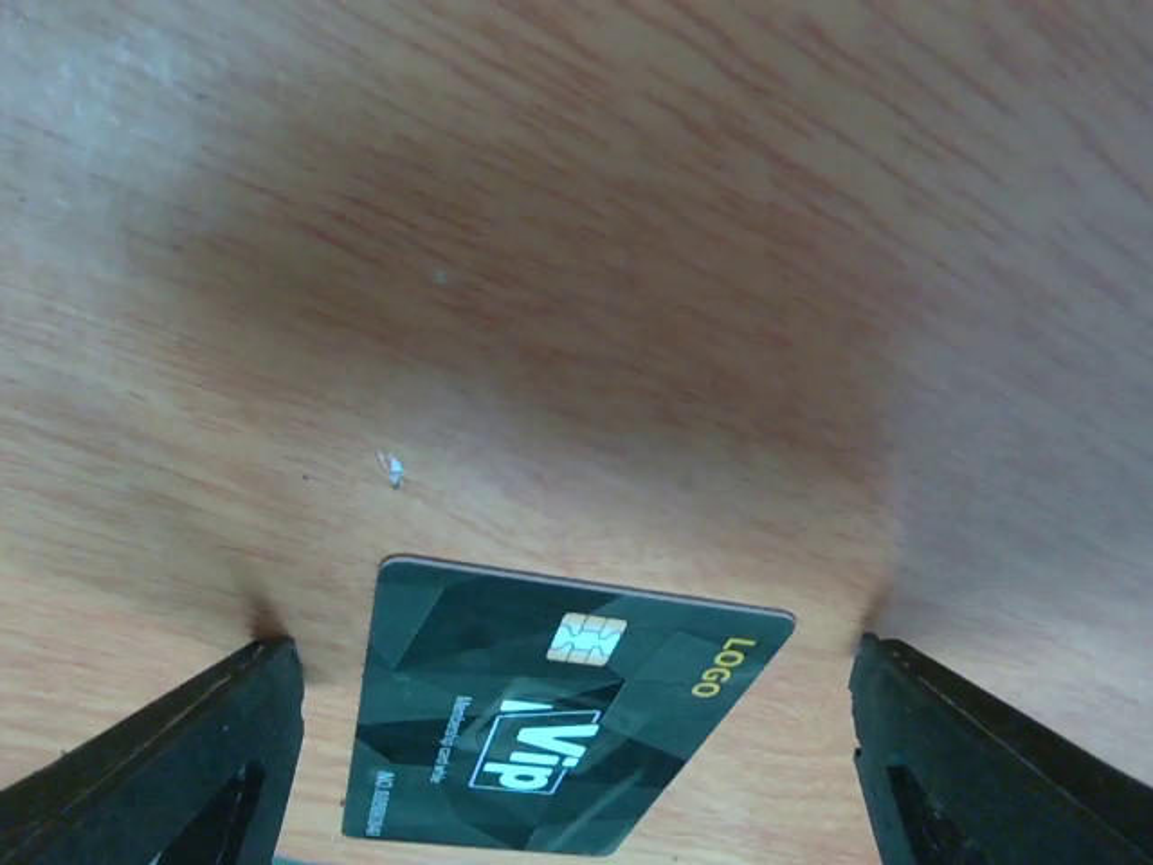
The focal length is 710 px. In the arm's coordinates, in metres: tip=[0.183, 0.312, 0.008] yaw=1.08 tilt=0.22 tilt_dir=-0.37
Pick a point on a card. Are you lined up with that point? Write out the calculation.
Card: at (534, 707)
Going straight down, the gripper lands at: (576, 677)
Offset right in the image ~ -0.006 m
Offset up in the image ~ -0.006 m
Image right, in the arm's axes = (cos(yaw), sin(yaw)) = (cos(1.08), sin(1.08)) = (0.471, 0.882)
Image up, in the arm's axes = (-sin(yaw), cos(yaw)) = (-0.882, 0.471)
Move = offset right * image right + offset up * image up = -0.006 * (0.471, 0.882) + (-0.006) * (-0.882, 0.471) = (0.002, -0.008) m
Goal = tip + move = (0.183, 0.312) + (0.002, -0.008) = (0.185, 0.304) m
Distance to move = sqrt(0.002**2 + (-0.008)**2) = 0.008 m
Lined up (within 0.02 m)? 0.008 < 0.02, so yes
